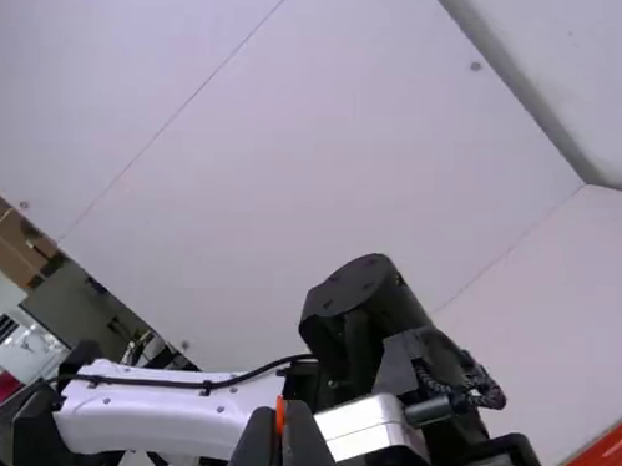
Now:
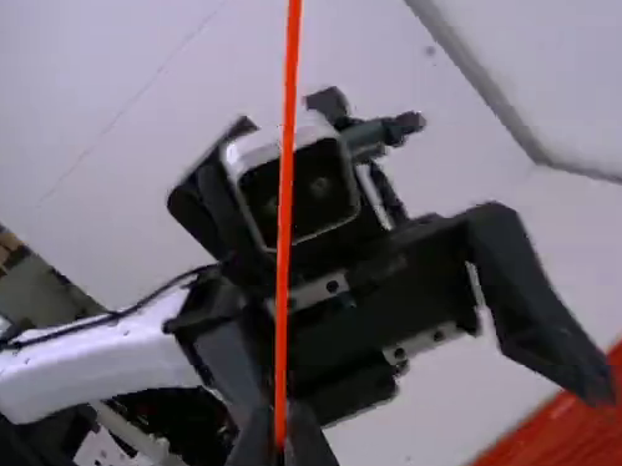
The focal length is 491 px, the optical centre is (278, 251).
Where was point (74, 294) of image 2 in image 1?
[110, 303]
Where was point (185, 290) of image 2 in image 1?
moved
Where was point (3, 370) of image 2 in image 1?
moved
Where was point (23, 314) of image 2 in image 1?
[59, 321]
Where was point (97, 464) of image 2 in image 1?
out of view
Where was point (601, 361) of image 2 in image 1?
moved
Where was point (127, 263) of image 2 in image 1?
[166, 275]
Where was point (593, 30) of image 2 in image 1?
out of view
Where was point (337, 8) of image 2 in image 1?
[382, 24]
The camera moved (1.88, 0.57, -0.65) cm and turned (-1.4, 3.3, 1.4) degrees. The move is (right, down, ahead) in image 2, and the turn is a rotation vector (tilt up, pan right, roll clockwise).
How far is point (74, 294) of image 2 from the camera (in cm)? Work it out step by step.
Match in image 1: (110, 303)
Lens distortion: small
With the camera's turn undone = (110, 303) rotated by (1.4, -3.3, -1.4) degrees = (79, 296)
Disparity in x = 79 - 74 = 5 px, too small to triangulate
Estimated depth ~ 184.4 cm
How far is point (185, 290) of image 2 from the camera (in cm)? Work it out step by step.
Match in image 1: it moved, so can't triangulate
Estimated depth ~ 35.6 cm
